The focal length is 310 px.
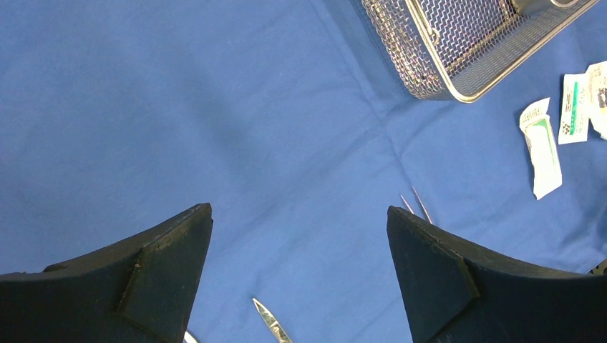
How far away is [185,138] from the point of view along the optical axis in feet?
0.892

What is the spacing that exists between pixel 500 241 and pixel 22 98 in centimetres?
53.0

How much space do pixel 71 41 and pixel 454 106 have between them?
376mm

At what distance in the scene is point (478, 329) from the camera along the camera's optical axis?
7.3 centimetres

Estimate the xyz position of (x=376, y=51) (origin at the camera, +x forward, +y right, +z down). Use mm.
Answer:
(320, 76, -126)

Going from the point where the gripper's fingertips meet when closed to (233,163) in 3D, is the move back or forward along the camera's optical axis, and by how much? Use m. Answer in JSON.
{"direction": "forward", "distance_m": 0.138}

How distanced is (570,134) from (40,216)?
2.018ft

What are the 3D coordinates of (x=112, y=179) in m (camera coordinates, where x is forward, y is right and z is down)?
(0.258, -0.160, 0.005)

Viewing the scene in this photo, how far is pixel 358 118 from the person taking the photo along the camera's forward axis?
0.322 metres

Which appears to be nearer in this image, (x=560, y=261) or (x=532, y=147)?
(x=532, y=147)

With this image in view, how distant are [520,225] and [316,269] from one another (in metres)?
0.298

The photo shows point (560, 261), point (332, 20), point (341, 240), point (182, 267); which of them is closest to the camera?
point (182, 267)

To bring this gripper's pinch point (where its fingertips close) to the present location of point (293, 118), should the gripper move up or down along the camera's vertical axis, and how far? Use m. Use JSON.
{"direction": "up", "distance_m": 0.071}

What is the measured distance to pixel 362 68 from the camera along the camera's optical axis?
31.7 cm

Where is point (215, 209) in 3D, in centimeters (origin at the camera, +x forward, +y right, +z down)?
(28.8, -8.1, 3.4)

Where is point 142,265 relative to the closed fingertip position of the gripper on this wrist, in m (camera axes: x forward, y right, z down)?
(-0.064, -0.042, 0.008)

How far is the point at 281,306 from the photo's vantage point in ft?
1.051

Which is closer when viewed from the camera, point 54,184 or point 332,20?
point 54,184

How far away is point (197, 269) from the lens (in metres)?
0.131

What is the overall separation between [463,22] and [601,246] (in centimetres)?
41.7

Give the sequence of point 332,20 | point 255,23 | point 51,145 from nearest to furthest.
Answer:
point 51,145
point 255,23
point 332,20

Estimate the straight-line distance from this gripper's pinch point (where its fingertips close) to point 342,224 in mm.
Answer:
190

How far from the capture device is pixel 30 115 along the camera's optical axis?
0.235 meters

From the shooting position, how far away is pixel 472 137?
1.223 ft

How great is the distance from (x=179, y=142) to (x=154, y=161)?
0.086 ft

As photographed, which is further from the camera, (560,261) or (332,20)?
(560,261)

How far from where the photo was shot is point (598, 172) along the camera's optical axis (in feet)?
1.494
